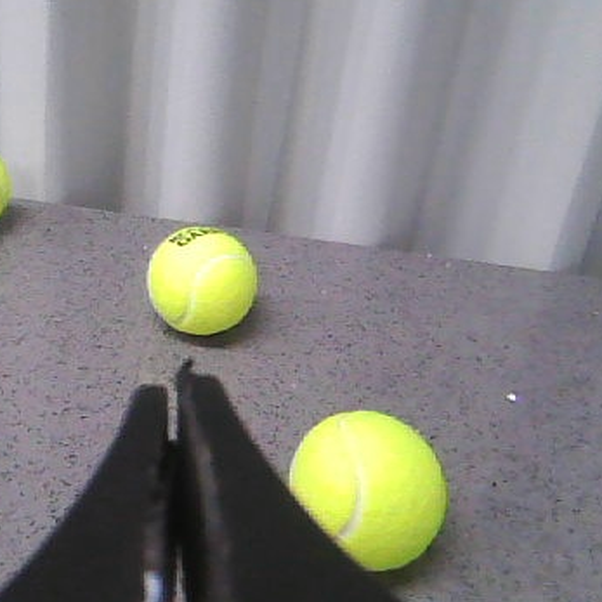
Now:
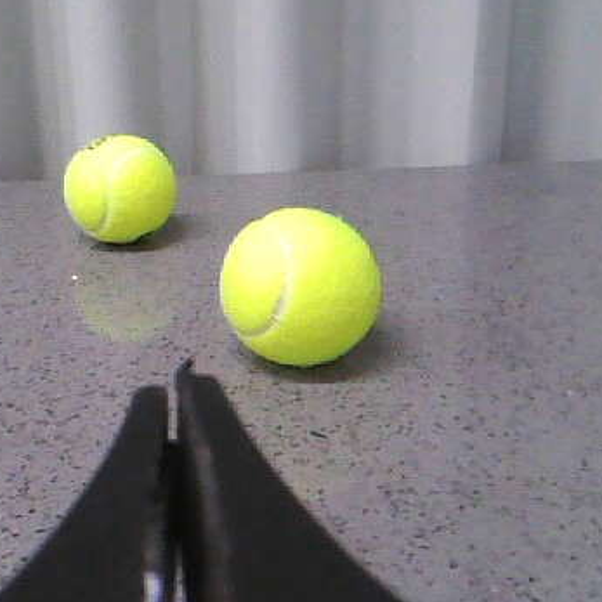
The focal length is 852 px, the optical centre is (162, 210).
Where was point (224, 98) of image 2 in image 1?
[315, 158]
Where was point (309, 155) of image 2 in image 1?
[390, 228]
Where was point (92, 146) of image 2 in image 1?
[181, 242]
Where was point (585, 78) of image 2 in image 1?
out of view
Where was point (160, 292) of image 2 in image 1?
hidden
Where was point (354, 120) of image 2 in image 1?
[442, 199]
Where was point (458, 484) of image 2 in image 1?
out of view
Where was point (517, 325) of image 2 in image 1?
[569, 540]
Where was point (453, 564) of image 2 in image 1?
out of view
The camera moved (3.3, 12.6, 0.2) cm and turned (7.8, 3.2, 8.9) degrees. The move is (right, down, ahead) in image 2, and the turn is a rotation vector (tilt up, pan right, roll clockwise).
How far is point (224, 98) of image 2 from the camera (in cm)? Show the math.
In image 1: (315, 158)
Lens distortion: small
Without the rotation = (315, 158) rotated by (-7.8, -3.2, -8.9) degrees = (266, 254)
Shift in y = 254 − 98 = 156 px
Pixels from centre = 254 − 210 = 44 px
Depth = (focal length × move down − pixels from centre × move ahead) / shift = (852 × 12.6 − 44 × 0.2) / 156 = (10735.2 − 8.8) / 156 = 10726.4 / 156 = 68.8 cm
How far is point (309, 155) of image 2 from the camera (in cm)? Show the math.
In image 1: (390, 228)
Lens distortion: small
Without the rotation = (390, 228) rotated by (-7.8, -3.2, -8.9) degrees = (351, 312)
Shift in y = 312 − 155 = 157 px
Pixels from centre = 312 − 210 = 102 px
Depth = (focal length × move down − pixels from centre × move ahead) / shift = (852 × 12.6 − 102 × 0.2) / 157 = (10735.2 − 20.4) / 157 = 10714.8 / 157 = 68.2 cm
